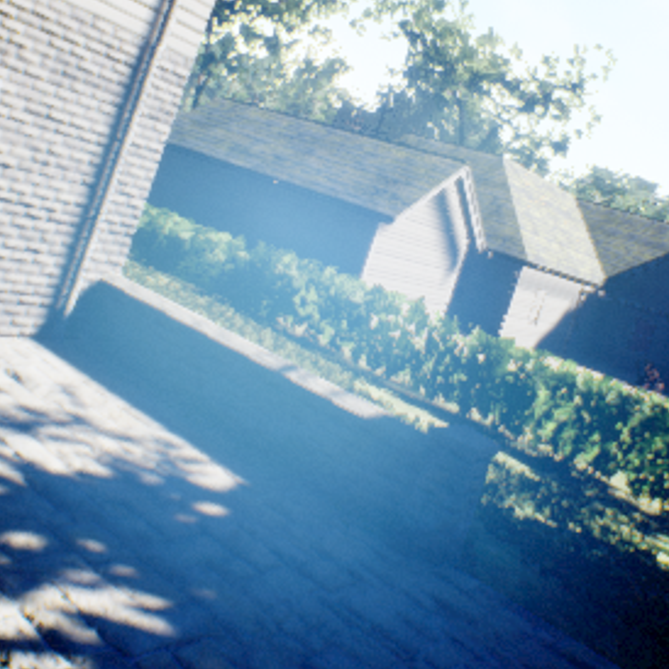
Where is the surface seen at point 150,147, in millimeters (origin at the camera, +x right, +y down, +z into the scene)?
(-2144, -2246, 9175)

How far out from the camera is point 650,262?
117 feet

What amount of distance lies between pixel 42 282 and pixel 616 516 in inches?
357

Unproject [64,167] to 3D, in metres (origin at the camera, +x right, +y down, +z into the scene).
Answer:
(-2.86, -1.85, 8.49)

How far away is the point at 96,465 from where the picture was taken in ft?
21.2

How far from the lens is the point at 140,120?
892 centimetres

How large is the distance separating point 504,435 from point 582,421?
1799 mm

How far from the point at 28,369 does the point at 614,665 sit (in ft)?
18.8

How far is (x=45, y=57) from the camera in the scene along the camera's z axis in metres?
7.83

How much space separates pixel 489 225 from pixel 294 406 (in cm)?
2531

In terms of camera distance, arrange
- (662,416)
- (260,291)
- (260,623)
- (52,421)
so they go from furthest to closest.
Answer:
1. (260,291)
2. (662,416)
3. (52,421)
4. (260,623)

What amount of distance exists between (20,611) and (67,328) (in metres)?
5.27

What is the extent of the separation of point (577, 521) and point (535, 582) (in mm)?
4374

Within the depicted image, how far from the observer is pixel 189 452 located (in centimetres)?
726

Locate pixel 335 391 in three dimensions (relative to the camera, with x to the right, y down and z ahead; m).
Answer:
(0.04, 0.46, 7.39)

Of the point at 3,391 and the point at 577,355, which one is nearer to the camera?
the point at 3,391

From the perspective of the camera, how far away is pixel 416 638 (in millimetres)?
5421

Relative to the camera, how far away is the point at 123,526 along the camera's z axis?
5674 millimetres

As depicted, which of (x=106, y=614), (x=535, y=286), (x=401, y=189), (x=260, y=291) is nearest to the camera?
(x=106, y=614)

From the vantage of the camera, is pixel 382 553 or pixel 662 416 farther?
pixel 662 416

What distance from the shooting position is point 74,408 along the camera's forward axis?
24.4 feet

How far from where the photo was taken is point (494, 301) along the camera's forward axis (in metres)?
30.3
